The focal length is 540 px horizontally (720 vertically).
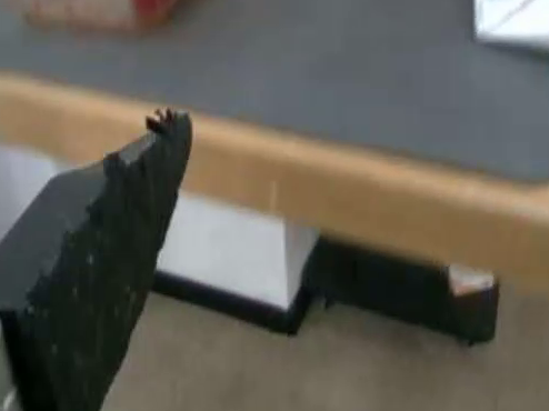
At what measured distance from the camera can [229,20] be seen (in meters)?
0.299

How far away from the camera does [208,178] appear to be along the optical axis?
226 mm

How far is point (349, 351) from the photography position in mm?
1224

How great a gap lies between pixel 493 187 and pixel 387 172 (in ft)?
0.125

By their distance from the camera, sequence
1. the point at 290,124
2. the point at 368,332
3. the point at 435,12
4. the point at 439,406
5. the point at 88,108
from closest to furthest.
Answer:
the point at 290,124 → the point at 88,108 → the point at 435,12 → the point at 439,406 → the point at 368,332

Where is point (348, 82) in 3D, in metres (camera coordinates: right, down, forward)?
(0.033, -0.041, 0.240)

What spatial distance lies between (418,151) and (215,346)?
1.120 m

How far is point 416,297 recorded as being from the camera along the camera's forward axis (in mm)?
1209

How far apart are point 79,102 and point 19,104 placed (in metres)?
0.033

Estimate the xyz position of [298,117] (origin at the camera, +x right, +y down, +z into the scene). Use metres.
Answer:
(0.010, -0.027, 0.220)

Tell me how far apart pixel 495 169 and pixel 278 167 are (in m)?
0.081

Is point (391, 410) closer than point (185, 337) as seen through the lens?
Yes

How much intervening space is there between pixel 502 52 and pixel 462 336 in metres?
0.990

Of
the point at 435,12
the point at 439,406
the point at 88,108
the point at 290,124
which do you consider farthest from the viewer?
the point at 439,406

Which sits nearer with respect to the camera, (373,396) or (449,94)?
(449,94)

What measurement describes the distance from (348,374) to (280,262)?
0.232 metres

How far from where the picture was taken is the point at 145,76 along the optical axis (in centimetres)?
25.5

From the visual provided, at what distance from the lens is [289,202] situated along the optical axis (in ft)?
0.694

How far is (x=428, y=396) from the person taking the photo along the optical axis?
3.687ft

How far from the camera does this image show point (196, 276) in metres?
1.340

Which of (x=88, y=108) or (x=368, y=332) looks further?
(x=368, y=332)

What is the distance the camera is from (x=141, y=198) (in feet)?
0.343

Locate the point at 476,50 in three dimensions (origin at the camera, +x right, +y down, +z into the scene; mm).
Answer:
(100, -58, 255)
